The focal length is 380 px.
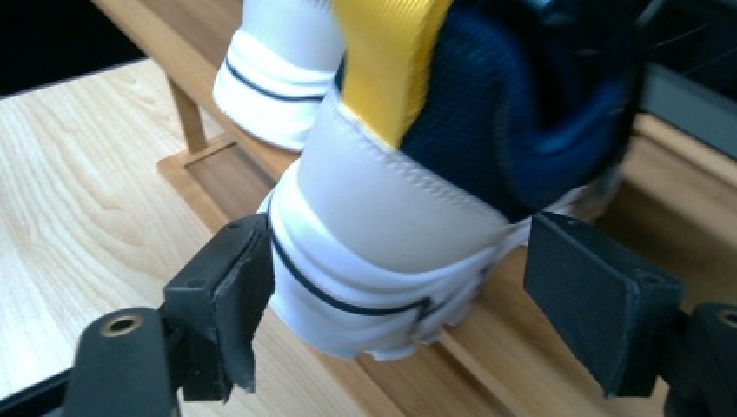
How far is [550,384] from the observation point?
13.8 centimetres

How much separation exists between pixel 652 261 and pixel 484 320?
110 millimetres

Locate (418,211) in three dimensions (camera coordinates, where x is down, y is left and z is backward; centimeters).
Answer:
(0.1, -1.3, -9.9)

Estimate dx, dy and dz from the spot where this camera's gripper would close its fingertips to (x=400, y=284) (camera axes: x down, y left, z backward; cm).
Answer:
(1.6, -0.1, -0.2)

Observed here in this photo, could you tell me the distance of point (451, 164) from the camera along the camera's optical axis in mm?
90

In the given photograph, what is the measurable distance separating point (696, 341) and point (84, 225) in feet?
1.429

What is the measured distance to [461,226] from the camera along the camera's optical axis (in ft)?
0.332

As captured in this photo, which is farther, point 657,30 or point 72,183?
point 657,30

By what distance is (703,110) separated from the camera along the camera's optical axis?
1443 mm

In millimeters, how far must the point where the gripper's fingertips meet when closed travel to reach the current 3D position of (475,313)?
63

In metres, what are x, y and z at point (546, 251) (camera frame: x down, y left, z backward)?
(0.010, -0.042, -0.089)

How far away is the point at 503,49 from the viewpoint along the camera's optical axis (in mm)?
76

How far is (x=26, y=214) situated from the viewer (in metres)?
0.354

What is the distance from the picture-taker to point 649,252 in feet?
0.641

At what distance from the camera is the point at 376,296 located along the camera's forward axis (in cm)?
11.7

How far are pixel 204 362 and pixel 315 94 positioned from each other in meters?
0.131

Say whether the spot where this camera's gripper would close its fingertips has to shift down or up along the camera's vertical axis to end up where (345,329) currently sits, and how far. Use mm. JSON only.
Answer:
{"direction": "down", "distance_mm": 34}

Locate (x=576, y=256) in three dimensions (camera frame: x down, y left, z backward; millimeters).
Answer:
(10, -44, -79)

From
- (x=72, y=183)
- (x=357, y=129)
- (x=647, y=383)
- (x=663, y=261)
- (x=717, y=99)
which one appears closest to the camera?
(x=647, y=383)

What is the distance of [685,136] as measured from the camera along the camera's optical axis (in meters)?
0.254

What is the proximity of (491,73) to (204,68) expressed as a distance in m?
0.190

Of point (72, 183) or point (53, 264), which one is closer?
point (53, 264)

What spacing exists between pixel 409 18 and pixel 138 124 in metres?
0.464

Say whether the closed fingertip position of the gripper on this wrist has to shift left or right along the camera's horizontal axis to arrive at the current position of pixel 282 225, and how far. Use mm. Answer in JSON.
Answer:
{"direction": "left", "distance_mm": 36}

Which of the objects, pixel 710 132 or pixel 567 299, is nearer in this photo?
pixel 567 299

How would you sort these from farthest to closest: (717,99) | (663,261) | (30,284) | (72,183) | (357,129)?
(717,99) → (72,183) → (30,284) → (663,261) → (357,129)

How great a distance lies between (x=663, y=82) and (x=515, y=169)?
74.03 inches
